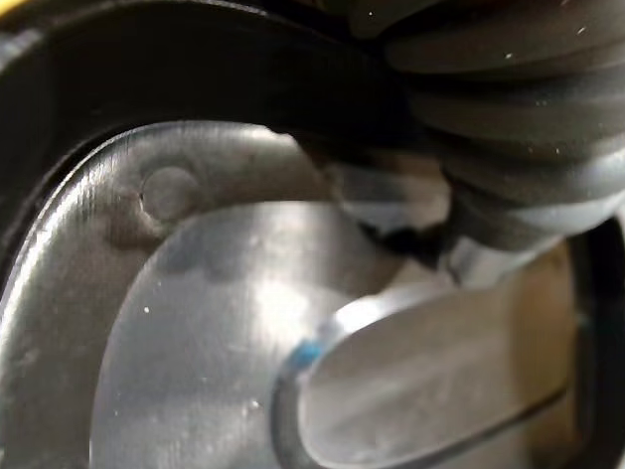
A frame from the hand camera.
How far is the surface at x=39, y=274 from me, looking through this camera?
Answer:
Approx. 0.080 meters
What depth does the camera see the surface at x=566, y=154 at?
Answer:
Approx. 0.054 meters
Report the depth value at the surface at x=225, y=426.
Answer:
Approx. 0.086 meters
Guess how far the surface at x=268, y=99 is from the lens.
Answer:
Approx. 0.098 meters
camera to the surface at x=9, y=421 distance pls
Answer:
Approx. 0.071 meters
